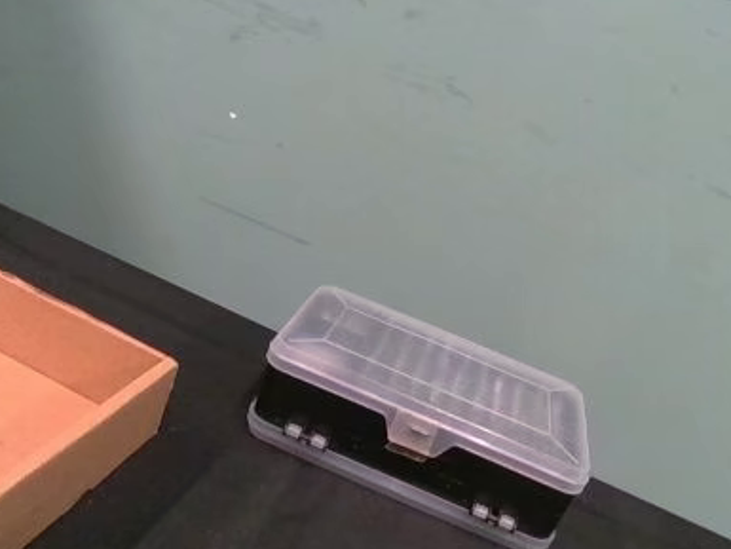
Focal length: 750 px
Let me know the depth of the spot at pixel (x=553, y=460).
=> About 34 centimetres.
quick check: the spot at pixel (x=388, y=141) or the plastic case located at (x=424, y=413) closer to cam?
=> I'd say the plastic case located at (x=424, y=413).
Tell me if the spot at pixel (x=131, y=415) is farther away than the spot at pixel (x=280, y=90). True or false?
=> False.
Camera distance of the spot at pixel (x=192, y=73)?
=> It's 71 centimetres away.
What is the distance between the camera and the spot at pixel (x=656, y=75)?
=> Maybe 60 centimetres.
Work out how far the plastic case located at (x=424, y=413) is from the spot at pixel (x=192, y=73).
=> About 49 centimetres.
